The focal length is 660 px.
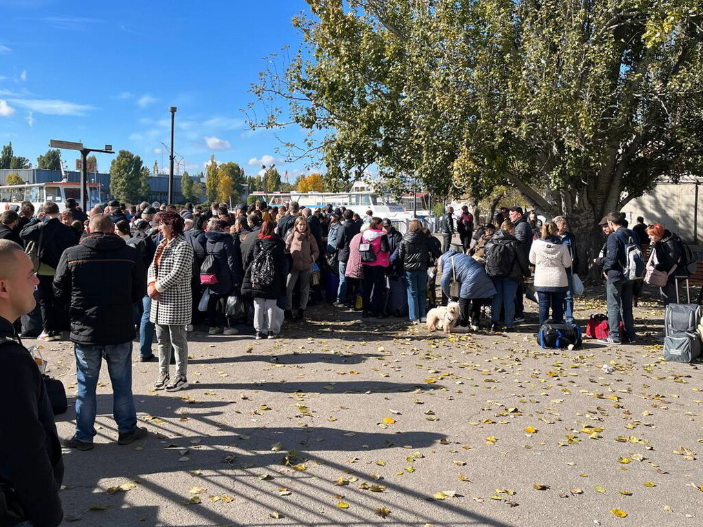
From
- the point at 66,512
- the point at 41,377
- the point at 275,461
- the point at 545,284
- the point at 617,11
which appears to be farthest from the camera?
the point at 617,11

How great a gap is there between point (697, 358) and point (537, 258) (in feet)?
8.64

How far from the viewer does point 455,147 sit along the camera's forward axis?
47.5 ft

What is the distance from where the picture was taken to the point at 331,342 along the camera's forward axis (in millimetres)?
10089

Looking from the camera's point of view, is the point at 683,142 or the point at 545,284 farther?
the point at 683,142

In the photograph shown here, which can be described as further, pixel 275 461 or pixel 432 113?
pixel 432 113

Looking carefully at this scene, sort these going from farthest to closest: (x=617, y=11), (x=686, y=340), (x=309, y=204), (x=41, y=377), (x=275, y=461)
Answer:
(x=309, y=204), (x=617, y=11), (x=686, y=340), (x=275, y=461), (x=41, y=377)

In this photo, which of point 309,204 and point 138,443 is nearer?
point 138,443

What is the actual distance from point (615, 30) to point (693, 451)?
11.8 m

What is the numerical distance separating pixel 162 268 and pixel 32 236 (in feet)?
11.6

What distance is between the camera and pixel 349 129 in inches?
611

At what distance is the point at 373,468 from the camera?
513 centimetres

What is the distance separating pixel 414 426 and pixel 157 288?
3.04m

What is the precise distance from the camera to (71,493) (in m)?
4.57

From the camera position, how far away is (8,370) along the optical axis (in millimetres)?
2136

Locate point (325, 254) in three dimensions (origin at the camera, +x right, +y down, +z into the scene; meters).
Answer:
(-0.55, -0.19, 14.08)

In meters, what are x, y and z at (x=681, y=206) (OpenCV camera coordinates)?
(14.26, -2.47, 28.96)

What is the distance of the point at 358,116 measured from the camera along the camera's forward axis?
1508 centimetres

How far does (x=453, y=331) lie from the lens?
10944mm

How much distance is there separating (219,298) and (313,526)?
6746mm

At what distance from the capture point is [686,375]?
8207 mm

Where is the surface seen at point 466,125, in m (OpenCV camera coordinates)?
(2.39, -2.85, 13.75)

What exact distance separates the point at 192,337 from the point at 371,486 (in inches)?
235
